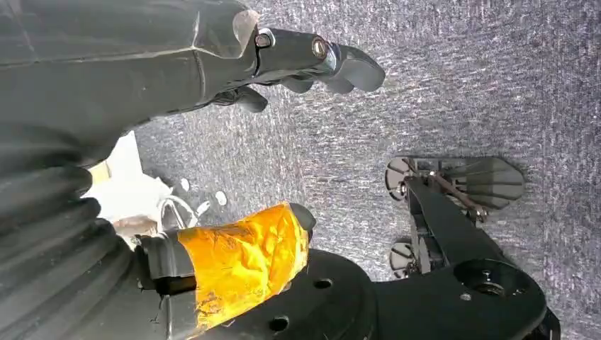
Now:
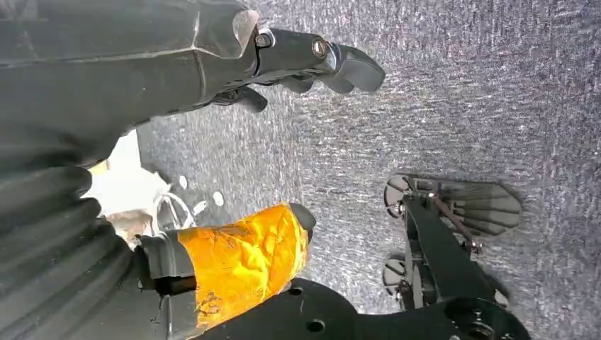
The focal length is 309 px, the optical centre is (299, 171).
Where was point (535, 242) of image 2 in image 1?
[540, 213]
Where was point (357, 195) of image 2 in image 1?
[358, 181]
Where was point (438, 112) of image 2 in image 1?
[433, 90]
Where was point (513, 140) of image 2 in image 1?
[510, 112]
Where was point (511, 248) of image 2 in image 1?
[516, 220]
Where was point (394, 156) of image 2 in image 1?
[392, 139]
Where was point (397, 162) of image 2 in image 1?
[396, 145]
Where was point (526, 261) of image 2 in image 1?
[532, 233]
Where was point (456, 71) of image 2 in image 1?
[448, 47]
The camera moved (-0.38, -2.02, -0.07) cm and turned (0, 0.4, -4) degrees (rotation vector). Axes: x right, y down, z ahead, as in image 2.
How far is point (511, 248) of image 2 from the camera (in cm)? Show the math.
In image 1: (516, 220)
Lens distortion: small
With the camera's turn undone = (516, 220) rotated by (0, -0.4, 4) degrees = (509, 235)
Parallax in y = 235 - 248 = -13 px
Pixels from centre = 235 - 171 = 64 px
Depth = (focal length * move down - pixels from centre * move ahead) / parallax = (309 * (-2.02) - 64 * (-0.07)) / (-13) = (-624.18 - (-4.48)) / (-13) = -619.7 / (-13) = 47.7 cm
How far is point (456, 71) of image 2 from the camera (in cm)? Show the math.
In image 1: (448, 47)
Lens distortion: small
With the camera's turn undone = (448, 47) rotated by (0, -0.4, 4) degrees = (454, 58)
Parallax in y = 58 - 71 = -13 px
Pixels from centre = 58 - 171 = -113 px
Depth = (focal length * move down - pixels from centre * move ahead) / parallax = (309 * (-2.02) - (-113) * (-0.07)) / (-13) = (-624.18 - 7.91) / (-13) = -632.09 / (-13) = 48.6 cm
